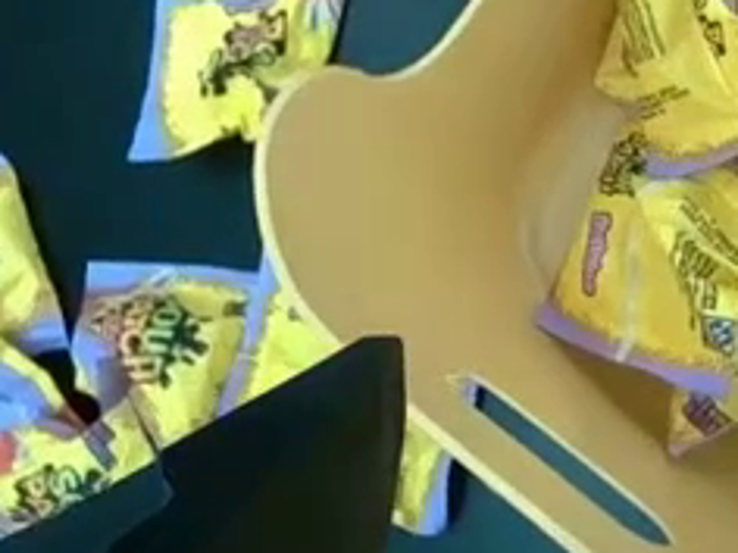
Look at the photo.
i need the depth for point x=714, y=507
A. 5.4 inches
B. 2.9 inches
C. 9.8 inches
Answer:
C. 9.8 inches
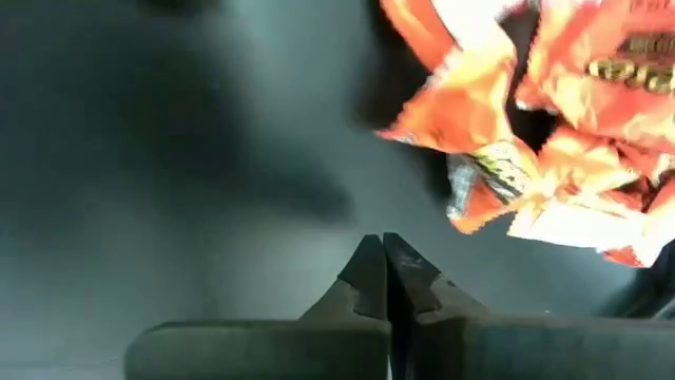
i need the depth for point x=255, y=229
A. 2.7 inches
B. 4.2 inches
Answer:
B. 4.2 inches
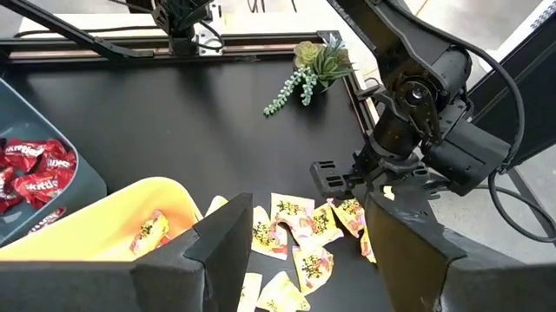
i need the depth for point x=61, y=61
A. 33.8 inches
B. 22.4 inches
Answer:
B. 22.4 inches
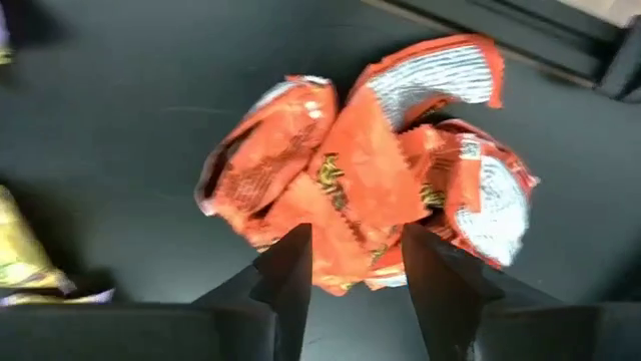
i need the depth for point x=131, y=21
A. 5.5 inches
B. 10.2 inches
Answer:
A. 5.5 inches
